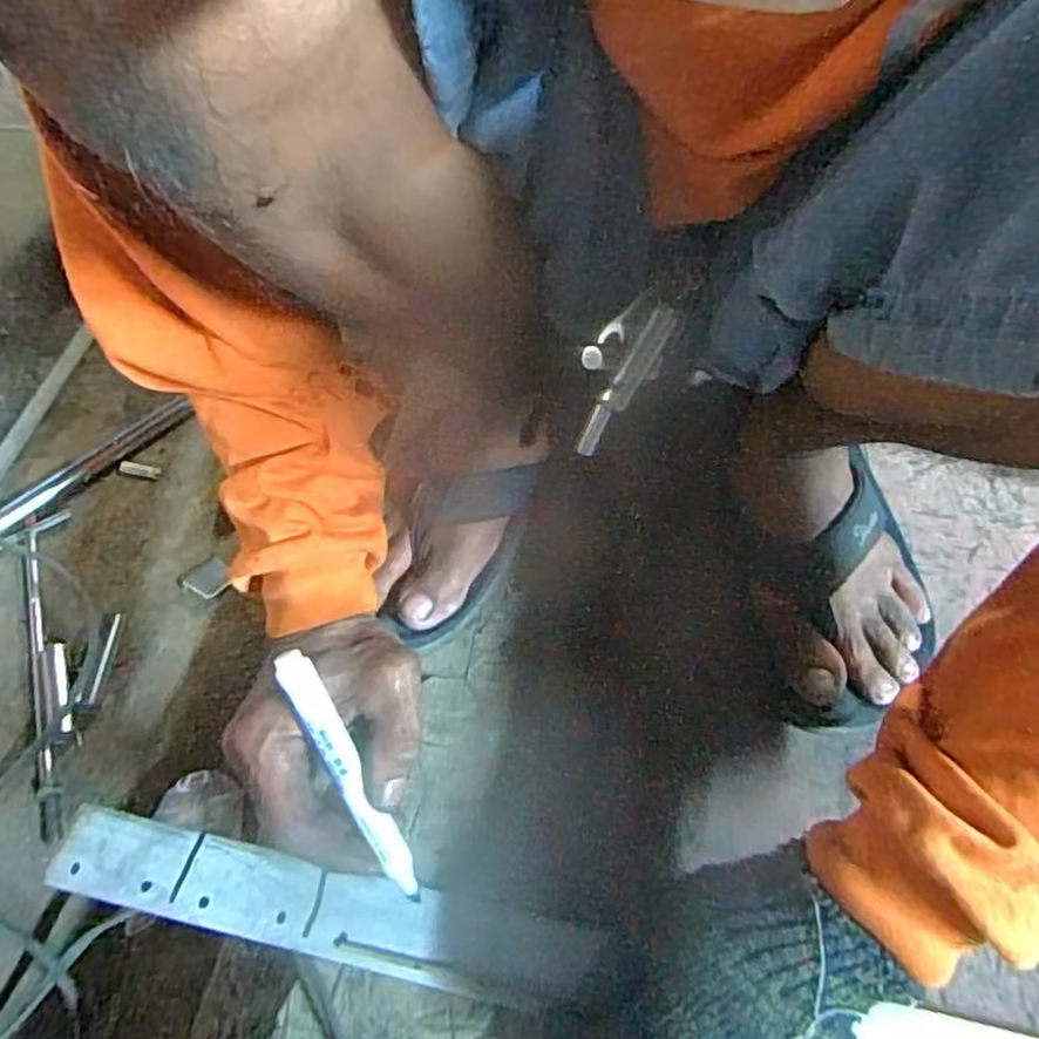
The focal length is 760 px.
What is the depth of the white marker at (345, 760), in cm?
33.6
